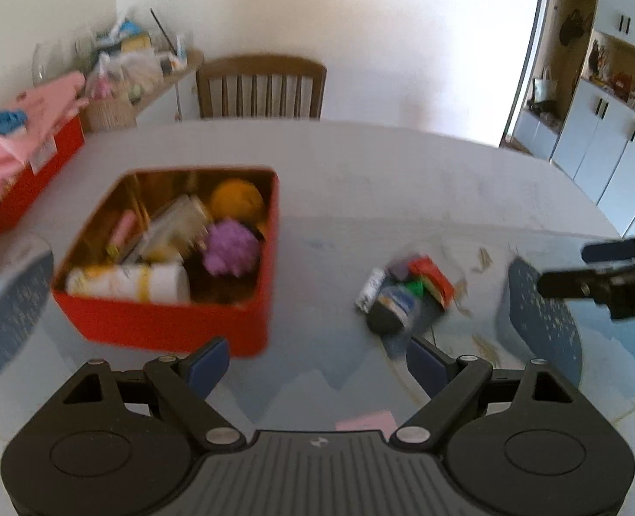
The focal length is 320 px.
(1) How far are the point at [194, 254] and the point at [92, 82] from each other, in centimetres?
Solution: 61.7 centimetres.
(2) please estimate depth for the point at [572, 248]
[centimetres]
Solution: 38.3 centimetres.
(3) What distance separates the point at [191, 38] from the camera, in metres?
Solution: 0.928 metres.
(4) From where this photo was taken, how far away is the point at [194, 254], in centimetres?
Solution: 27.3 centimetres.
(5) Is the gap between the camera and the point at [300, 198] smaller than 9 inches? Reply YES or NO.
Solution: NO.
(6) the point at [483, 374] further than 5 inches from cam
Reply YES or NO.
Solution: NO.
